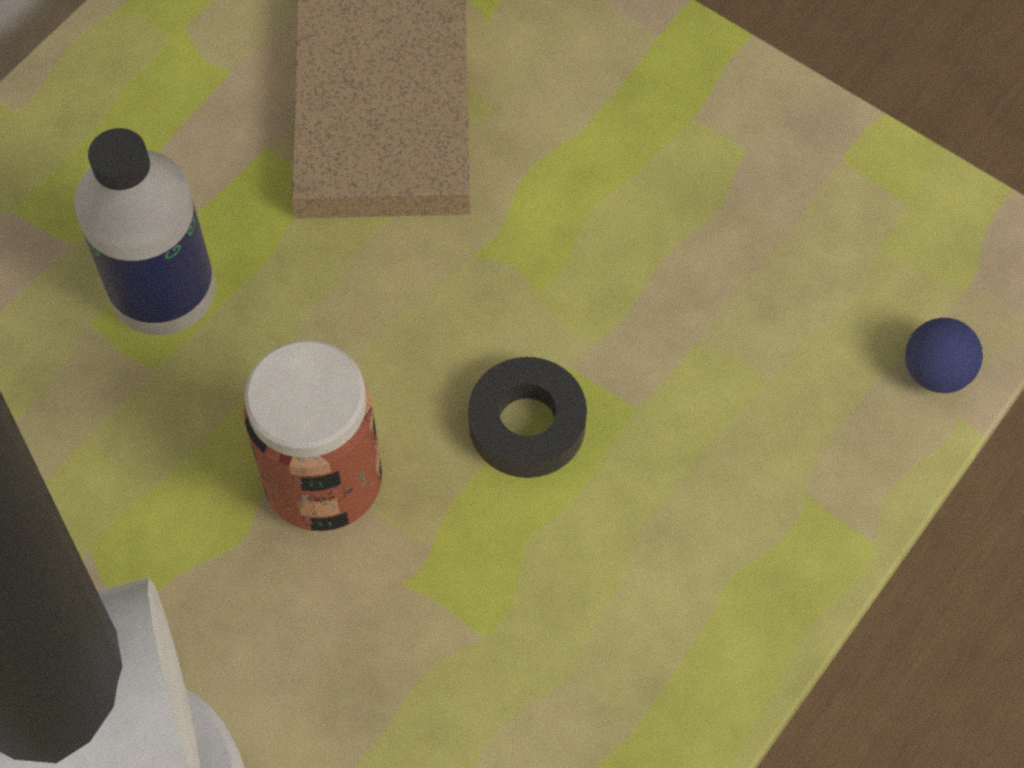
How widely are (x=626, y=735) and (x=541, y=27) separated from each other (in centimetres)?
45.6

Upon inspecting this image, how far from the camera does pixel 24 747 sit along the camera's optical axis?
764 millimetres

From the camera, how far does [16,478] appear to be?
63.8 cm

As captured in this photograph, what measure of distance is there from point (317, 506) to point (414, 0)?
0.347 metres

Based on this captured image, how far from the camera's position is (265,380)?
0.960m

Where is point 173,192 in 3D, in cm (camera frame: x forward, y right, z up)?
(101.0, -18.0, 10.2)

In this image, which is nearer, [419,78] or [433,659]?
[433,659]

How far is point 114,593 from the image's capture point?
2.679 ft

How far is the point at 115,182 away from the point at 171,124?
0.625 feet

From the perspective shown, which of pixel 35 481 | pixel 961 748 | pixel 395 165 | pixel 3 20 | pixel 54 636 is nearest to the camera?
pixel 35 481

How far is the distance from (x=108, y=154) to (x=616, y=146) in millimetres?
324

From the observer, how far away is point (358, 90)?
1.144m

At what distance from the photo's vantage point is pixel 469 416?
1.055m

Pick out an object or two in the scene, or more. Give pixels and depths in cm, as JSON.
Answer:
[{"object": "ball", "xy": [943, 355], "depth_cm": 104.9}]

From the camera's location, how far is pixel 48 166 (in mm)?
1148

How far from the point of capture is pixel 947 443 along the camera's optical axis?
3.509ft

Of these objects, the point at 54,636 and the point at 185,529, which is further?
the point at 185,529

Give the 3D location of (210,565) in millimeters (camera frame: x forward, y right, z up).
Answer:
(1036, -164, -99)
